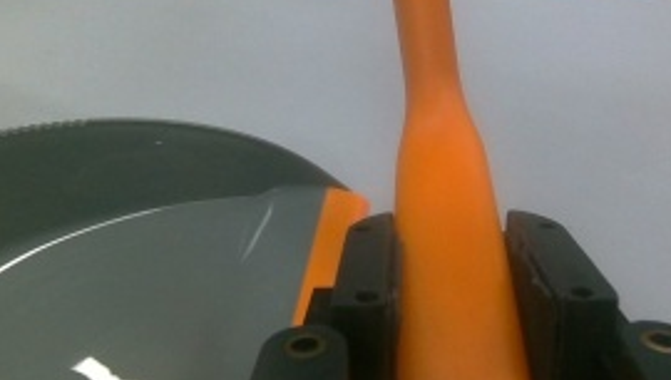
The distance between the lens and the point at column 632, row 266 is 175 mm.
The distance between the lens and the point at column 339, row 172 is 227 mm.
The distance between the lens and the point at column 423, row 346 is 80 mm.
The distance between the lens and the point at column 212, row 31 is 339 mm.
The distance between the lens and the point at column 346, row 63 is 301 mm.
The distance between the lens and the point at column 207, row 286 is 182 mm.
